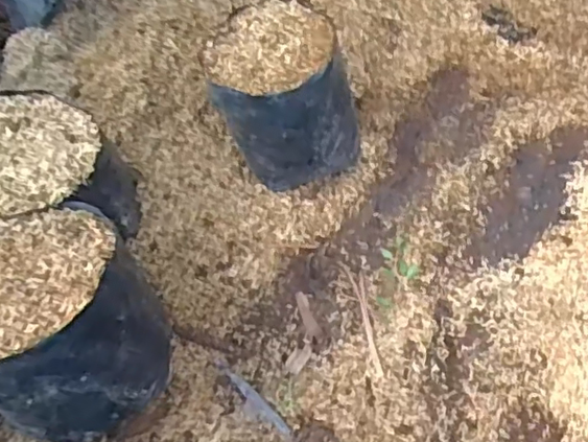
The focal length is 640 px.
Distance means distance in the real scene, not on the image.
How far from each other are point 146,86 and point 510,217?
1.564ft

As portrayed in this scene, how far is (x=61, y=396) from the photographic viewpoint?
559mm

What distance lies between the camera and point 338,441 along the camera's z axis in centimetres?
63.3

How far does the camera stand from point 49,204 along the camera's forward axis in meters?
0.633

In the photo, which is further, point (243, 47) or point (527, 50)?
point (527, 50)

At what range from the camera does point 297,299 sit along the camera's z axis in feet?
2.417

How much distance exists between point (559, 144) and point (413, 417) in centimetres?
40.7

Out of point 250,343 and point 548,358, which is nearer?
point 548,358

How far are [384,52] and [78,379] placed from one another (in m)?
0.588

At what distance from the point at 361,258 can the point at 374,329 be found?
97mm

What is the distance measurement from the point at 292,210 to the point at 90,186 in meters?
0.242

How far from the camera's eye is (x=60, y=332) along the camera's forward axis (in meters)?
0.530

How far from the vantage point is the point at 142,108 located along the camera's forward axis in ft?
2.639

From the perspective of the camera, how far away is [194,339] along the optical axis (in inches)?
27.27

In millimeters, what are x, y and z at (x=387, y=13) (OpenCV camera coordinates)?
(133, -293, 896)

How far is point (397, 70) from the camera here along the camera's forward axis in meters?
0.893

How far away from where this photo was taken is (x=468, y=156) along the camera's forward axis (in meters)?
0.806

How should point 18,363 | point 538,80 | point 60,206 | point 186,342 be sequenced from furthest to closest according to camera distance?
point 538,80
point 186,342
point 60,206
point 18,363

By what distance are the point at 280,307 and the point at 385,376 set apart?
15.0cm

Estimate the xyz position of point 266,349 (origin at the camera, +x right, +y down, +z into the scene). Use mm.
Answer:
(-28, 142, 714)

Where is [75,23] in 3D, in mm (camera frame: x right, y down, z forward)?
(-293, -268, 915)

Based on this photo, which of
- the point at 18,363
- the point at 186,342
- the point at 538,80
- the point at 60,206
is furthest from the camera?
the point at 538,80
